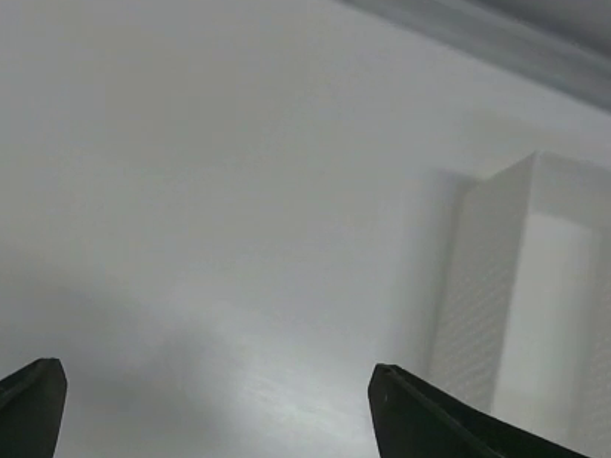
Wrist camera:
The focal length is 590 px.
Query: In standard image coordinates, is the x value of the white rectangular tray near (576,301) less than half the image width?
Result: no
Query: Would you need to subtract from the white rectangular tray near (576,301)'s x-coordinate to reach the centre's x?
Result: yes
